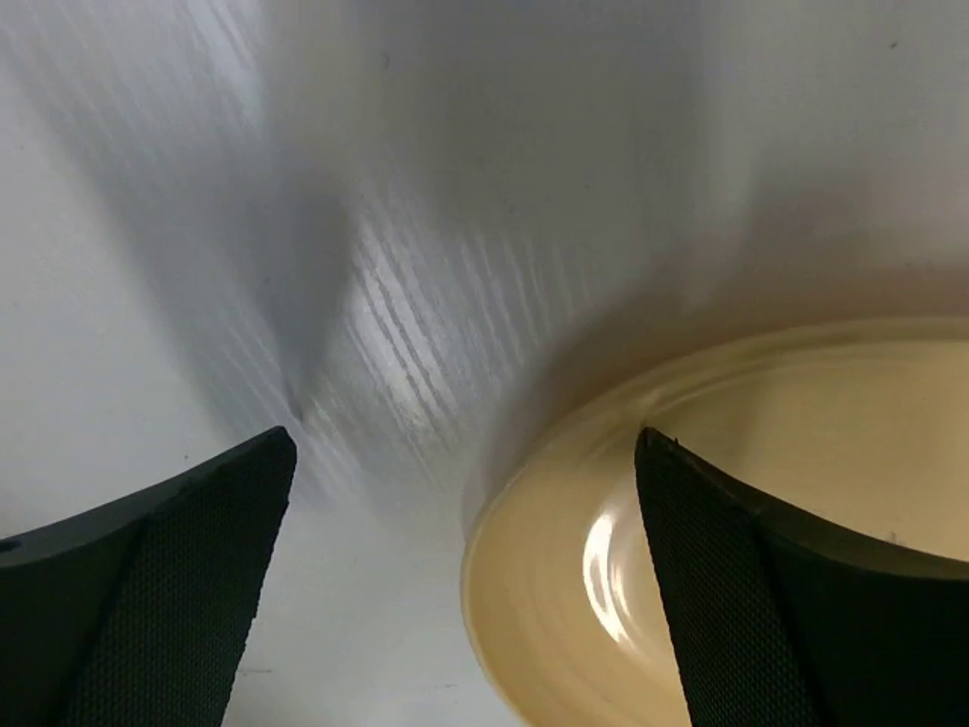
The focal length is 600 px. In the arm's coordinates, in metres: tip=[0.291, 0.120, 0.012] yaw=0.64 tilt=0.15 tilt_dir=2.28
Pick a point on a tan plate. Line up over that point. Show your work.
Tan plate: at (842, 420)
Where the gripper would land: (460, 434)
Offset right in the image ≈ 0.086 m
Offset up in the image ≈ 0.017 m
Image right, in the arm's axes = (cos(yaw), sin(yaw)) = (cos(0.64), sin(0.64)) = (0.802, 0.597)
Image up, in the arm's axes = (-sin(yaw), cos(yaw)) = (-0.597, 0.802)
Move = offset right * image right + offset up * image up = 0.086 * (0.802, 0.597) + 0.017 * (-0.597, 0.802) = (0.059, 0.065) m
Target = tip + move = (0.291, 0.120) + (0.059, 0.065) = (0.350, 0.185) m
Distance to move = sqrt(0.059^2 + 0.065^2) = 0.088 m
Already lined up (within 0.02 m)? 0.088 >= 0.02, so no
